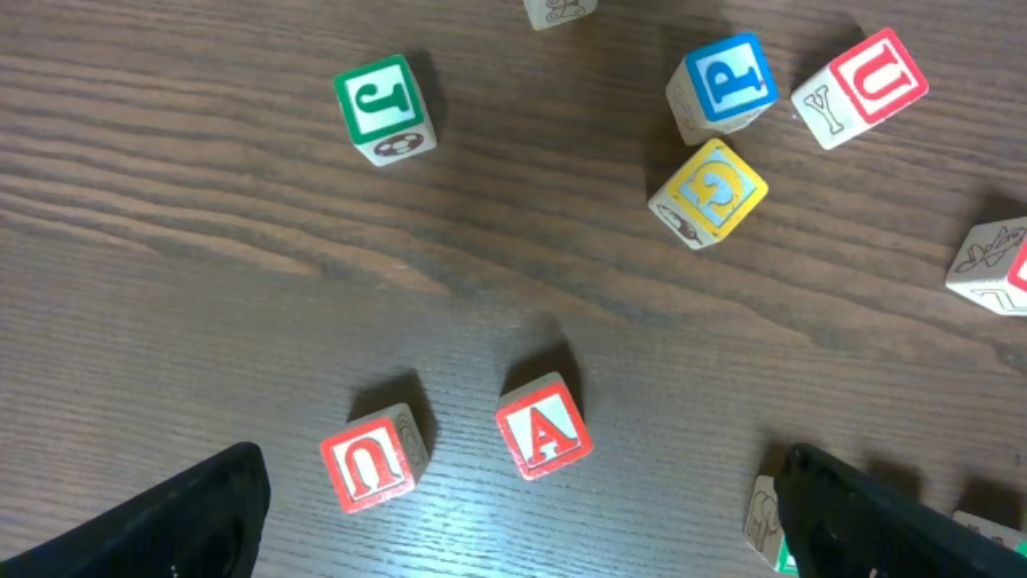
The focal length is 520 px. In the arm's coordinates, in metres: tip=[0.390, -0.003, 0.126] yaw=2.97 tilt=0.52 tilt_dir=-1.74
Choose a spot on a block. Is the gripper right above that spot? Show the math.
Block: pixel (872, 81)
Going straight down, the gripper lands at: (514, 393)
Gap right in the image ≈ 0.138 m
Gap up in the image ≈ 0.123 m
Image right, in the arm's axes = (cos(yaw), sin(yaw)) = (cos(2.97), sin(2.97)) = (-0.985, 0.171)
Image up, in the arm's axes = (-sin(yaw), cos(yaw)) = (-0.171, -0.985)
Move = gap right × image right + gap up × image up = 0.138 × (-0.985, 0.171) + 0.123 × (-0.171, -0.985) = (-0.157, -0.098) m
New position = tip + move = (0.390, -0.003) + (-0.157, -0.098) = (0.233, -0.101) m
Distance to move = √((-0.157)² + (-0.098)²) = 0.185 m
Lined up (within 0.02 m)? 0.185 ≥ 0.02, so no
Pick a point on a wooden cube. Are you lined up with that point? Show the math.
Wooden cube: pixel (376, 455)
Going straight down, the gripper lands at: (514, 393)
Gap right in the image ≈ -0.052 m
Gap up in the image ≈ -0.023 m
Image right, in the arm's axes = (cos(yaw), sin(yaw)) = (cos(2.97), sin(2.97)) = (-0.985, 0.171)
Image up, in the arm's axes = (-sin(yaw), cos(yaw)) = (-0.171, -0.985)
Move = gap right × image right + gap up × image up = -0.052 × (-0.985, 0.171) + (-0.023) × (-0.171, -0.985) = (0.055, 0.014) m
New position = tip + move = (0.390, -0.003) + (0.055, 0.014) = (0.445, 0.011) m
Distance to move = √(0.055² + 0.014²) = 0.057 m
Lined up (within 0.02 m)? 0.057 ≥ 0.02, so no
